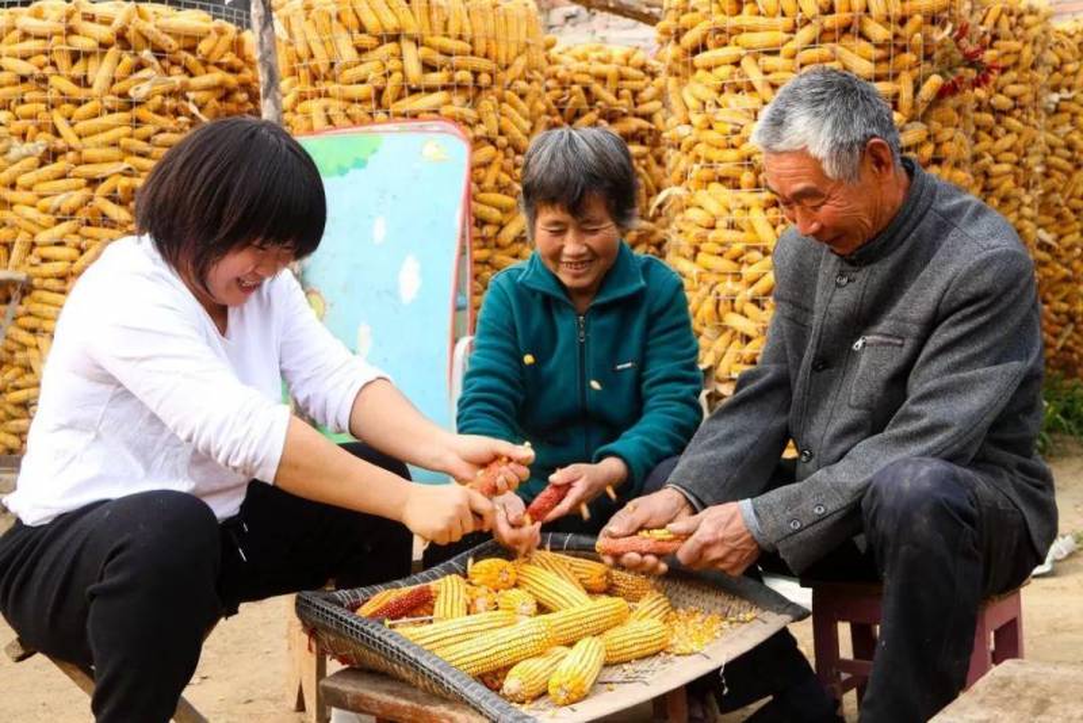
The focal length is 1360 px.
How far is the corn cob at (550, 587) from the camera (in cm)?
335.7
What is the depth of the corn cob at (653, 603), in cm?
338.1
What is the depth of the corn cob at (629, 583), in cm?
354.1
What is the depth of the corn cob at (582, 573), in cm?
352.7
